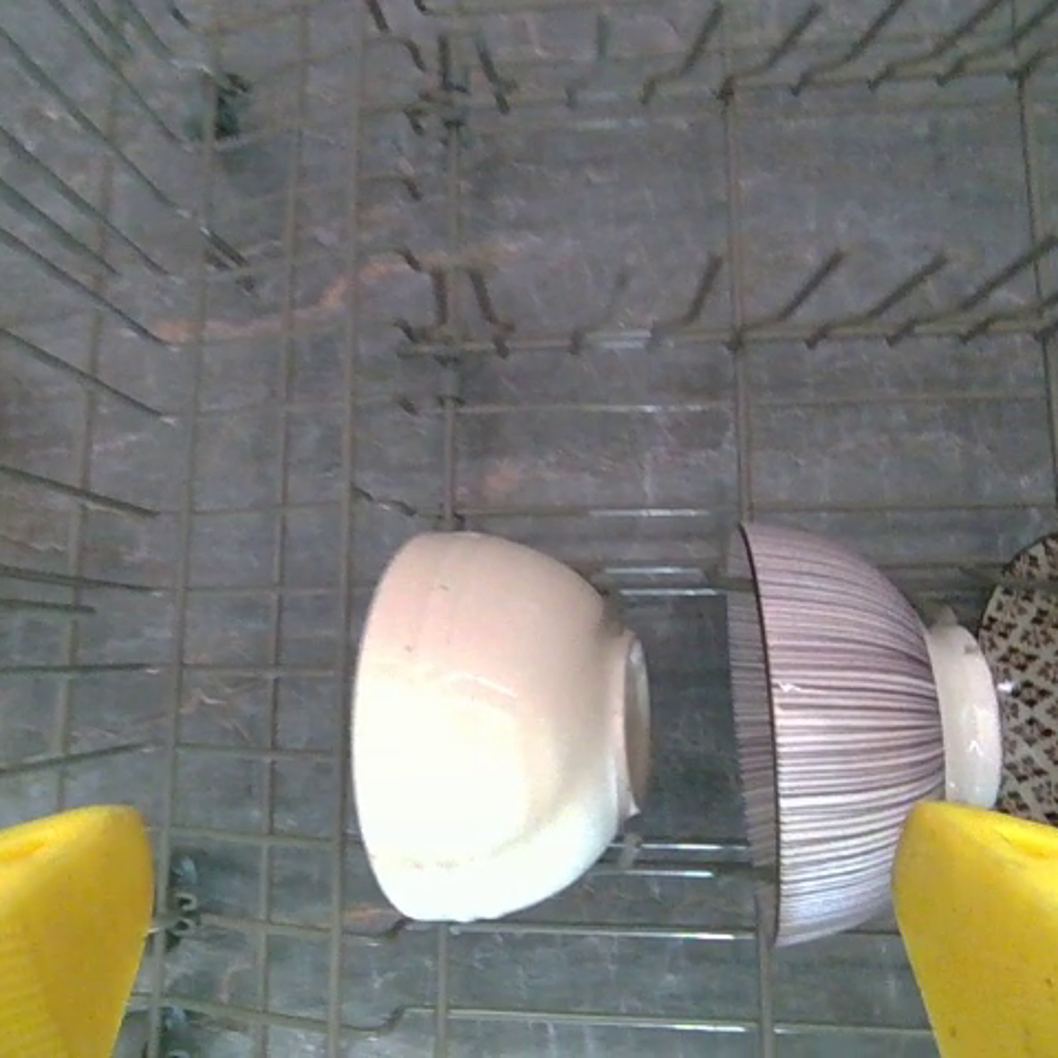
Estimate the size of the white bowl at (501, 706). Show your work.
Physical size ≈ 10.1 cm
Edges: (501, 541), (501, 913)
Apparent size = 913 - 541 = 372 px
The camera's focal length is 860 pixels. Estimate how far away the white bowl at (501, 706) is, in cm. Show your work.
Depth = focal length * physical size / apparent size = 860 * 10.1 / 372 = 23.3 cm
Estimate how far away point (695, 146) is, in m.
0.372
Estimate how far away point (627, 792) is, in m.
0.232
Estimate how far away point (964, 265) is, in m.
0.351
